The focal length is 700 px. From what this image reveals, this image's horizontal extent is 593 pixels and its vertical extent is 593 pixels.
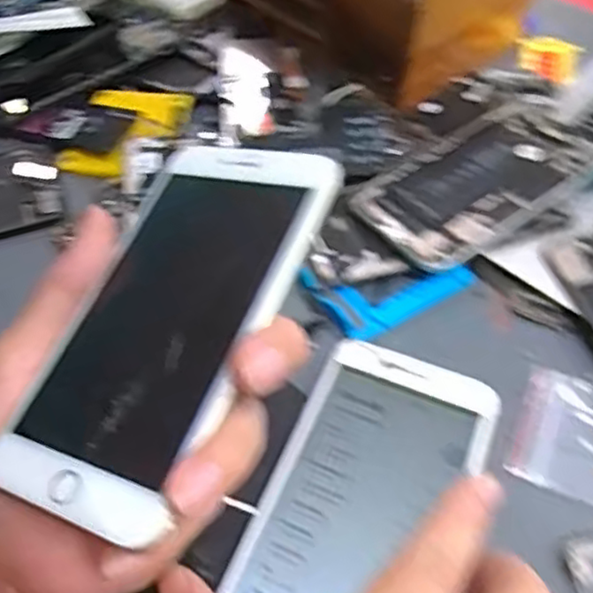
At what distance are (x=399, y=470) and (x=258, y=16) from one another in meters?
0.357

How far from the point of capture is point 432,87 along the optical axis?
0.485 metres

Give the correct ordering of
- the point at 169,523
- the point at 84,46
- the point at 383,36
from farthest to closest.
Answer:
the point at 383,36 → the point at 84,46 → the point at 169,523

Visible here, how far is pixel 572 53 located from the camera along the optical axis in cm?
54.2

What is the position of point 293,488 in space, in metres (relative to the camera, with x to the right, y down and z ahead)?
(-0.002, 0.080, 0.292)

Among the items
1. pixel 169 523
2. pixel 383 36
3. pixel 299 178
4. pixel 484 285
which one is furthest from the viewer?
pixel 383 36

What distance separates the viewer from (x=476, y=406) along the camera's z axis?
0.320m

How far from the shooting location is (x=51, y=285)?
9.84 inches

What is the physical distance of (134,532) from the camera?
0.655ft

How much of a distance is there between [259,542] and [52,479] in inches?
3.78

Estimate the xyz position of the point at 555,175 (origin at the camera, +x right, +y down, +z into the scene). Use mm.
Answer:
(151, -71, 427)

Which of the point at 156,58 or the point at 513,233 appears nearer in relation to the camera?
the point at 513,233

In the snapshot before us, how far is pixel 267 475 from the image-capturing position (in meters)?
0.299

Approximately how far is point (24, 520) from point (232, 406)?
89mm

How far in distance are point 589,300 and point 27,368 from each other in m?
0.284

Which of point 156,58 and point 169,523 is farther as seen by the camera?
point 156,58

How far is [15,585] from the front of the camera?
0.249 meters

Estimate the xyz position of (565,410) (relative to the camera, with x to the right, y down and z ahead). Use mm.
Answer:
(126, 54, 342)

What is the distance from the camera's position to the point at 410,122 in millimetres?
478

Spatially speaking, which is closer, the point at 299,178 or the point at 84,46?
the point at 299,178

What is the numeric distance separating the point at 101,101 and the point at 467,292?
279 millimetres

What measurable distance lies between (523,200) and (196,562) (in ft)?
0.889

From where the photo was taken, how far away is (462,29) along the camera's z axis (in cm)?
47.0
